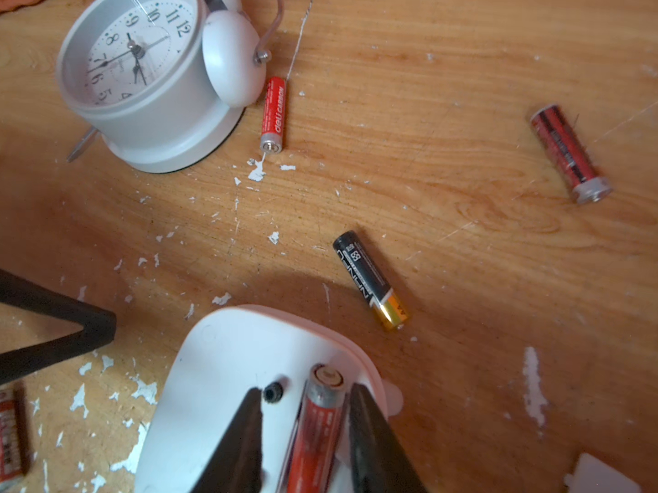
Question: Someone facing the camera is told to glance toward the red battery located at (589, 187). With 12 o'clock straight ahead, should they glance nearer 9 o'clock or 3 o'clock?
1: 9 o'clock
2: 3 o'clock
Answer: 1

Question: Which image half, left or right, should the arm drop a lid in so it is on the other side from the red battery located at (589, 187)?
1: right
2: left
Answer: 2

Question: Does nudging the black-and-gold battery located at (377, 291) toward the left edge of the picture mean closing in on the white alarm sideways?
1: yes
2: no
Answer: 1

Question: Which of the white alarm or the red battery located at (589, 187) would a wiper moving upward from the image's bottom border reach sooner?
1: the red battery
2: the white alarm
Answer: 1

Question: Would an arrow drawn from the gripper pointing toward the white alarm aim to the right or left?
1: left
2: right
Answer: 1

